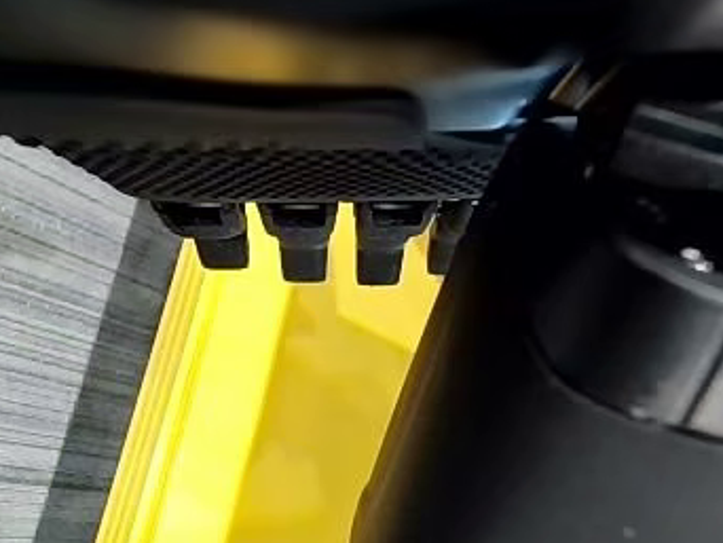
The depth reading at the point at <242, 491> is 0.517 meters.
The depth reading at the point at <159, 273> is 0.643 meters.
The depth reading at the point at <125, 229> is 0.616 meters.
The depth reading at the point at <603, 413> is 0.054 meters.
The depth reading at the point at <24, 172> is 0.550 meters.
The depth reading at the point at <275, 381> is 0.542 meters.
